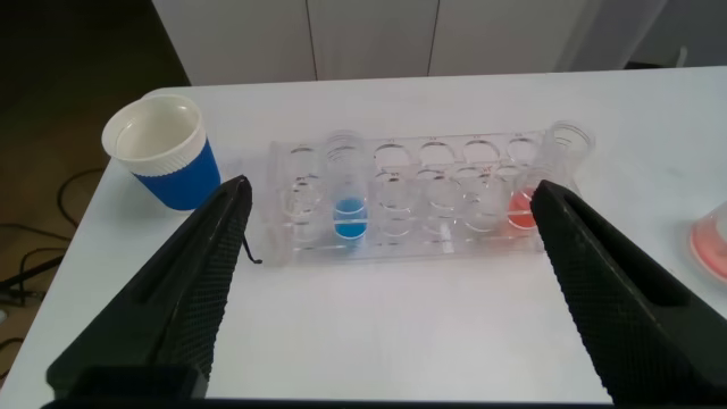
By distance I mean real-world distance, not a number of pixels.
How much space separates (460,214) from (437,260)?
0.192ft

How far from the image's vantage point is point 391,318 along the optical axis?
291 millimetres

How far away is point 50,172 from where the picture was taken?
1.406 m

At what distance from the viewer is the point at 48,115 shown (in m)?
1.591

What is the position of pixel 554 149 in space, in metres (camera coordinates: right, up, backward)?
(0.134, 0.037, -0.247)

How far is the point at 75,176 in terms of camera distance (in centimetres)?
139.0

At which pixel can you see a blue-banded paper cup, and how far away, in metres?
[165,148], 0.302 metres

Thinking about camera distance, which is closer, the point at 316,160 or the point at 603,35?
the point at 316,160

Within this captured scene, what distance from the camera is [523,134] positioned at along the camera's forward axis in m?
0.304

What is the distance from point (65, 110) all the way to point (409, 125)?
183.1 centimetres

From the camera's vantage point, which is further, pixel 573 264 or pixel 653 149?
pixel 653 149

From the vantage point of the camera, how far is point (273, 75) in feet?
3.970

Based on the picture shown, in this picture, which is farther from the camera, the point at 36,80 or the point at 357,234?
the point at 36,80

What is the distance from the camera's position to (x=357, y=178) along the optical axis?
28.8 centimetres

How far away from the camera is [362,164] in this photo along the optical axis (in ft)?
0.972

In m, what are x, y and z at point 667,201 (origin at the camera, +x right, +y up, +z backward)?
(0.296, 0.002, -0.346)

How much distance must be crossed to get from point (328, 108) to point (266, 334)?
260 mm

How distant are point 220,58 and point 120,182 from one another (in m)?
0.854
